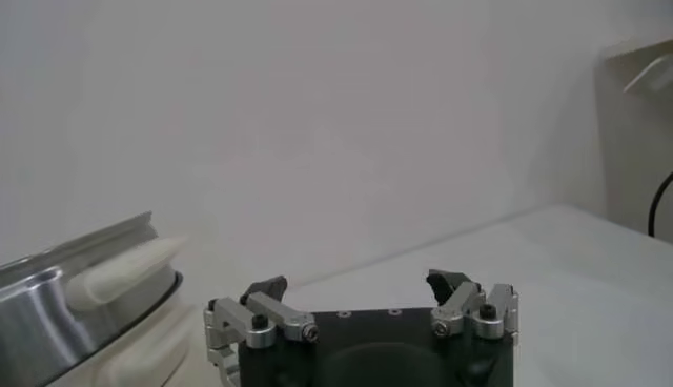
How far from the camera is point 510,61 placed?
52.1cm

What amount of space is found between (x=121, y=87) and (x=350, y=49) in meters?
0.39

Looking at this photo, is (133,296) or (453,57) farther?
(453,57)

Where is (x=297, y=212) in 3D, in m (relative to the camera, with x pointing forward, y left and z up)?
(0.603, 0.073, -0.022)

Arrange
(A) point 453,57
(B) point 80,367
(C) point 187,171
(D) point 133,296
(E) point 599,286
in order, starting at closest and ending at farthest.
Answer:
(B) point 80,367 < (D) point 133,296 < (E) point 599,286 < (A) point 453,57 < (C) point 187,171

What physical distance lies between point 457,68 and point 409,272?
0.32 metres

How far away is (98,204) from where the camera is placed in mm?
628

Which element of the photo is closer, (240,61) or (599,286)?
(599,286)

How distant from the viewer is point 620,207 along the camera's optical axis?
574 mm

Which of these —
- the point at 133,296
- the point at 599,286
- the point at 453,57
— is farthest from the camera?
the point at 453,57

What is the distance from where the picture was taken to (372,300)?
1.590 feet

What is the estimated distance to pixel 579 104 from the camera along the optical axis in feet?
1.75

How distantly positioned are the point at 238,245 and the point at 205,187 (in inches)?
4.62

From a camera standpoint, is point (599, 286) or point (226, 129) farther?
point (226, 129)

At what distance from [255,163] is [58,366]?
0.40m

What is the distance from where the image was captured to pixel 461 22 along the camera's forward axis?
0.51 meters

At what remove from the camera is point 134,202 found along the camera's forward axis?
2.040 ft

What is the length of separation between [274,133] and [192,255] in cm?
27.3

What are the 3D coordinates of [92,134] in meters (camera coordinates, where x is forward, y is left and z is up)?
(0.602, 0.434, 0.116)

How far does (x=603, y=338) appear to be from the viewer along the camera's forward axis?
0.914ft

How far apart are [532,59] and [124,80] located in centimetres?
65.7

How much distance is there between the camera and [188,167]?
0.60 metres

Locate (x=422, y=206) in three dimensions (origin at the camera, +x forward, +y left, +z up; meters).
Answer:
(0.587, -0.141, -0.011)
